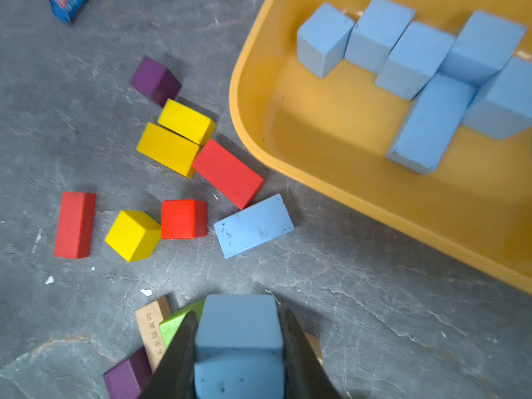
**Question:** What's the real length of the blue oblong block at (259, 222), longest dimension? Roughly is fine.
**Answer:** 6 cm.

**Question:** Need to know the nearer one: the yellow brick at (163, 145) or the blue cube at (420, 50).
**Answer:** The blue cube.

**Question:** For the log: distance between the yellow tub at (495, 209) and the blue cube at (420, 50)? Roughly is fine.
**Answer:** 11 cm.

